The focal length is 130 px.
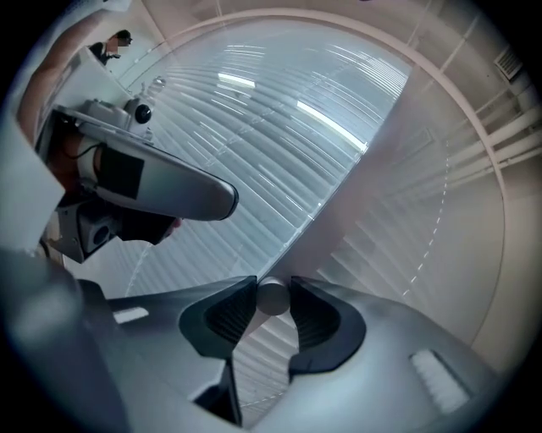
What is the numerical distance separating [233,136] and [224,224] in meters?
0.124

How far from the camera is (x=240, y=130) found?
163 millimetres

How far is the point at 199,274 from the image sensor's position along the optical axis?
0.150 m

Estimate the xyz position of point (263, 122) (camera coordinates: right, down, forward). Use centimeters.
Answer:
(-1.2, -13.5, 16.4)

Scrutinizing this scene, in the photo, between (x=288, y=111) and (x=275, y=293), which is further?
(x=288, y=111)

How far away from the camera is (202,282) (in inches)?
5.79

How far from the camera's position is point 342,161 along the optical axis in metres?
0.144

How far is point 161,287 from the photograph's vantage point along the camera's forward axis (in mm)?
151

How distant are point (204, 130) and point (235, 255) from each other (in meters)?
0.196

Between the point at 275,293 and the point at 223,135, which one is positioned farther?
the point at 223,135

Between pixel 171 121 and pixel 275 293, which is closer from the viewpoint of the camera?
pixel 275 293

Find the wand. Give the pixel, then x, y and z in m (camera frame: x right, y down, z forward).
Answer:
[273, 298], at (0.002, 0.075, 0.101)

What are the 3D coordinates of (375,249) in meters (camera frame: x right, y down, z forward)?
(0.123, 0.042, 0.124)

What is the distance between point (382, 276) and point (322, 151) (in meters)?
0.177

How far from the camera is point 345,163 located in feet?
0.471

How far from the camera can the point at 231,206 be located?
0.243 feet

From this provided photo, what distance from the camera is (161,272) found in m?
0.154

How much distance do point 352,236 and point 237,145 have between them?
0.604 ft
